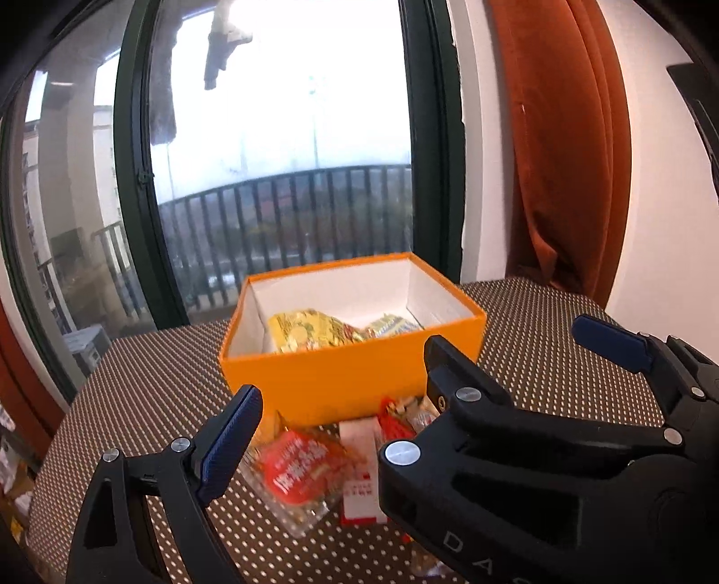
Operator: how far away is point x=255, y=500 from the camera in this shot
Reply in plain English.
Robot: Point x=255, y=500 appears at a camera distance of 223 millimetres.
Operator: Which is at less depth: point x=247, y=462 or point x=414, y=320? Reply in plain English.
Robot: Of point x=247, y=462 and point x=414, y=320, the one in front from the camera's view is point x=247, y=462.
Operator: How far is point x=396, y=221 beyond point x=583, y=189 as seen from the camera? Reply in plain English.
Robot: The extra depth of point x=396, y=221 over point x=583, y=189 is 331 millimetres.
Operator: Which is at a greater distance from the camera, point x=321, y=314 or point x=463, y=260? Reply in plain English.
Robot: From the camera's viewpoint, the farther of point x=321, y=314 and point x=463, y=260 is point x=463, y=260.
